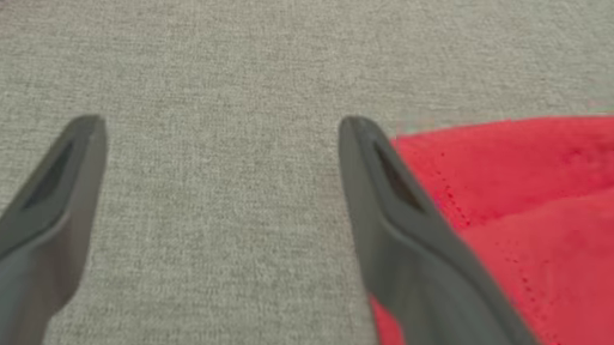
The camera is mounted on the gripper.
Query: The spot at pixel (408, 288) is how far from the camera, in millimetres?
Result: approx. 83 millimetres
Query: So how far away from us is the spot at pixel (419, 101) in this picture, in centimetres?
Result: approx. 22.9 centimetres
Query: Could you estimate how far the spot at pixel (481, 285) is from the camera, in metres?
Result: approx. 0.078 metres
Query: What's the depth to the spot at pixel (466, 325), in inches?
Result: approx. 2.9 inches
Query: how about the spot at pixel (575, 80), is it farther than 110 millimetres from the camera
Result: yes
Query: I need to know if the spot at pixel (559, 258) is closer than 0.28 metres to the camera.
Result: yes
